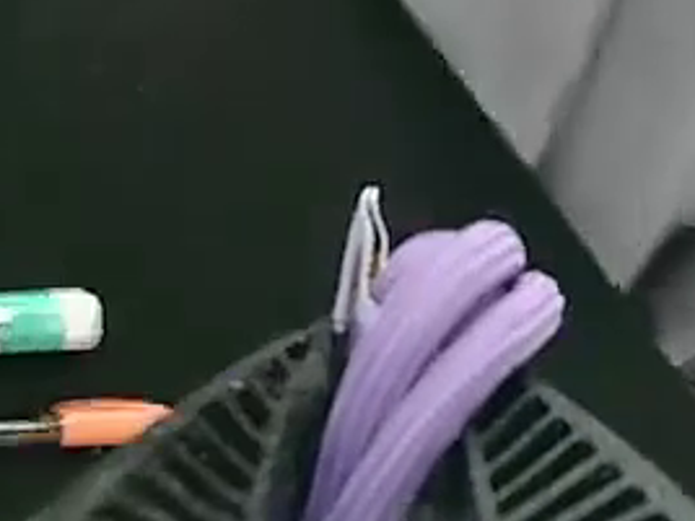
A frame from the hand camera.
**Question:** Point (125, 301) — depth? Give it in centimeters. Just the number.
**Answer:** 44.5

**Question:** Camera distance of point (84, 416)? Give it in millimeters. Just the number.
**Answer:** 416

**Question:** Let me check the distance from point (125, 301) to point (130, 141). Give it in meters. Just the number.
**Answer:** 0.070

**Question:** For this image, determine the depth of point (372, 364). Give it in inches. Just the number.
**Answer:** 4.7

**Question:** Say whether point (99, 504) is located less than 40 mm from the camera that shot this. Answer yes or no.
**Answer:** No.

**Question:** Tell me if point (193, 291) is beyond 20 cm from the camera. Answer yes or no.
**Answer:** Yes.

